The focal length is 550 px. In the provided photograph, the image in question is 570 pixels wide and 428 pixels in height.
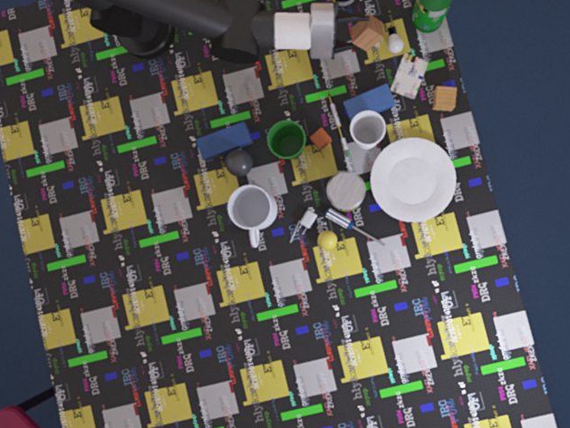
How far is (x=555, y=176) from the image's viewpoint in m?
1.806

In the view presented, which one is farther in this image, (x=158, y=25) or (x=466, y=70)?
(x=466, y=70)

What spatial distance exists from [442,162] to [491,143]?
832 mm

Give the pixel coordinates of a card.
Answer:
[409, 75]

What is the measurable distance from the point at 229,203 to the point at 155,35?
402 millimetres

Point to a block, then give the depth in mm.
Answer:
[224,141], 1151 mm

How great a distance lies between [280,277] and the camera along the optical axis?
1.152 metres

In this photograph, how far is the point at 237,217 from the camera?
114.2 cm

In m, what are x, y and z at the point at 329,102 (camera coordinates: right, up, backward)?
(0.094, 0.236, -1.147)

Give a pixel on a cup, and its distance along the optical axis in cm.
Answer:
(367, 129), 113.7 cm

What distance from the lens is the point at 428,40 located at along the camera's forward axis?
1.133 meters

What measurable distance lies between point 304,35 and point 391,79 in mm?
230

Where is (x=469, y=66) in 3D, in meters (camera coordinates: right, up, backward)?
(0.638, 0.508, -1.852)

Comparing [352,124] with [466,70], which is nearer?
[352,124]

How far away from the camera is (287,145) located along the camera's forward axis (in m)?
1.156

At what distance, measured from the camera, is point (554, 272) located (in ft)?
5.889

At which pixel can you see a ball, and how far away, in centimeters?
[327, 239], 110.3 centimeters

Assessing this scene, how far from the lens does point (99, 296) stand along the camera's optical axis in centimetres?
119.7

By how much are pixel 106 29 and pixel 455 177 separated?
745 millimetres

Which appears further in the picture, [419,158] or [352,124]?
[419,158]

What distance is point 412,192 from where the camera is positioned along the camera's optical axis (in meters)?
1.121
